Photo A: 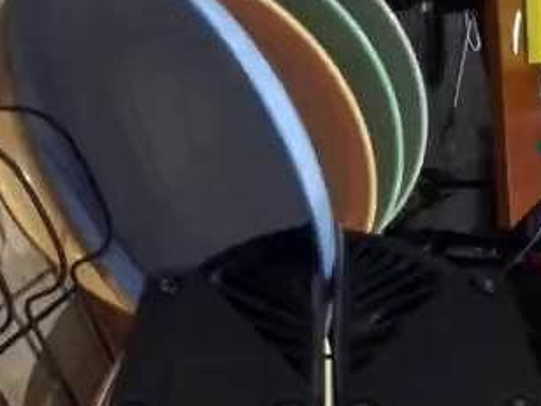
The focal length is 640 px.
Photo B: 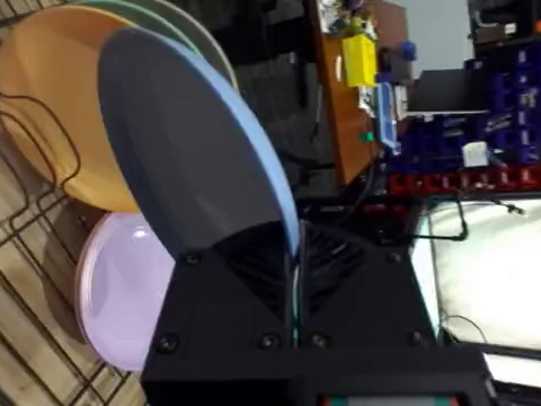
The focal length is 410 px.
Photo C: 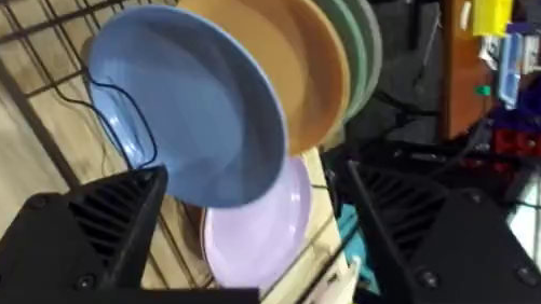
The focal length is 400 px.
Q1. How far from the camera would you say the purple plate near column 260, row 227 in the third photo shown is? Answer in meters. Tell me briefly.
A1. That's 0.48 m.

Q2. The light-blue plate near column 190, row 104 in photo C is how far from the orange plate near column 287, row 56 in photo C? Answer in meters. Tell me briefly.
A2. It comes to 0.10 m.

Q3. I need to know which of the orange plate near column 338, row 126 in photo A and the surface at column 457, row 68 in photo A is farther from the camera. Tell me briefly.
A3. The surface at column 457, row 68 in photo A sits farther back.

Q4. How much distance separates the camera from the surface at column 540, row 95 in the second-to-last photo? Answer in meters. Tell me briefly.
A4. Depth: 2.70 m.

